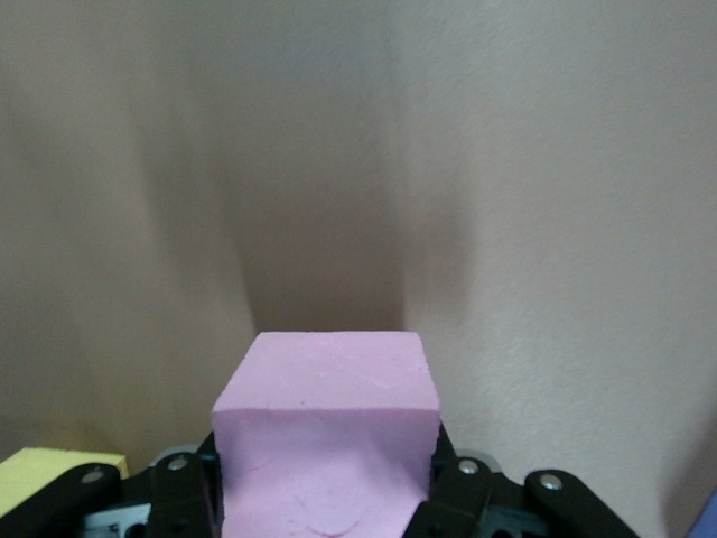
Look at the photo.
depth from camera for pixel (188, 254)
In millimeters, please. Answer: approx. 208 millimeters
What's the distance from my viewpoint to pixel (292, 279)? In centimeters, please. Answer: approx. 20.4 centimeters
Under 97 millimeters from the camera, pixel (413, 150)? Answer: no
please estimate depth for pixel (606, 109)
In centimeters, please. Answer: approx. 17.1 centimeters
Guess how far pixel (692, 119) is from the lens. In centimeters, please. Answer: approx. 16.8 centimeters
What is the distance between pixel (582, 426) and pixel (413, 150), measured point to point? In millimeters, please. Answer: approx. 146 millimeters
